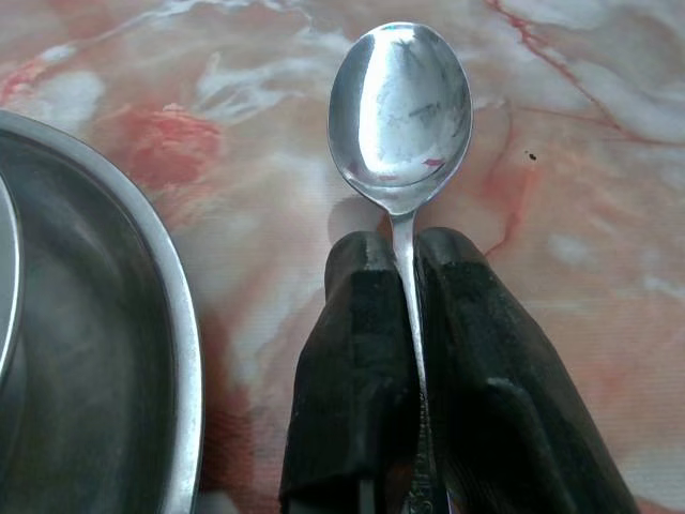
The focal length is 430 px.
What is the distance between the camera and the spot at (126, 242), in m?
0.109 metres

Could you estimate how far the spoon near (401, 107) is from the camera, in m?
0.127 metres

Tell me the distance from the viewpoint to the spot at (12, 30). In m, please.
0.206 metres

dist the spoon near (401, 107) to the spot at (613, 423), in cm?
10.5 centimetres

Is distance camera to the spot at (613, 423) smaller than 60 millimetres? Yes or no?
no

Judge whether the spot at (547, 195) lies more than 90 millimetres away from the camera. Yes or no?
yes

